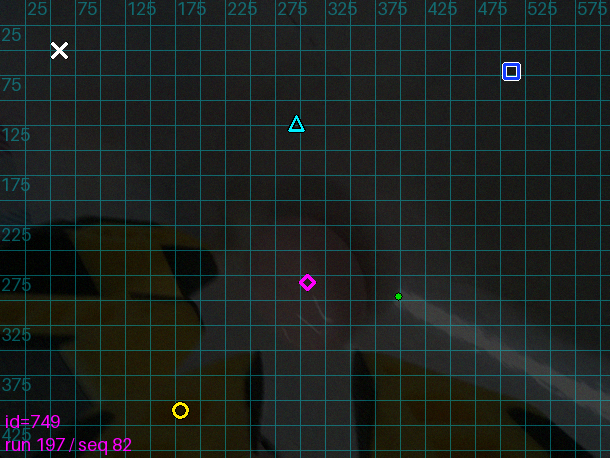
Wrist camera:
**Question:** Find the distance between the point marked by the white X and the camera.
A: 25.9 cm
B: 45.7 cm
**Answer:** A

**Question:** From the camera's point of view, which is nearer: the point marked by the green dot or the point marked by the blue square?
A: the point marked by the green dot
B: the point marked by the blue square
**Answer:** B

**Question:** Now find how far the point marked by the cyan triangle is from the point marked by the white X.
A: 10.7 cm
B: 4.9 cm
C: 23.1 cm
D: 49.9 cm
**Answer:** C

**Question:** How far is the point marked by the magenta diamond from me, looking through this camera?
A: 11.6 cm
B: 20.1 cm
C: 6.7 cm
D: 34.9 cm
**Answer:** A

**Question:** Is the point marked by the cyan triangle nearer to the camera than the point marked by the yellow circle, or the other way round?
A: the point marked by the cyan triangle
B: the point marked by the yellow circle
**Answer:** B

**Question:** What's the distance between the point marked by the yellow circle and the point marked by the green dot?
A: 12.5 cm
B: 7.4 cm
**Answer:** B

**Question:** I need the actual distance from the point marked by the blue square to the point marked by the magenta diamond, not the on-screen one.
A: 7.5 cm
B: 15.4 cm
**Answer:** A

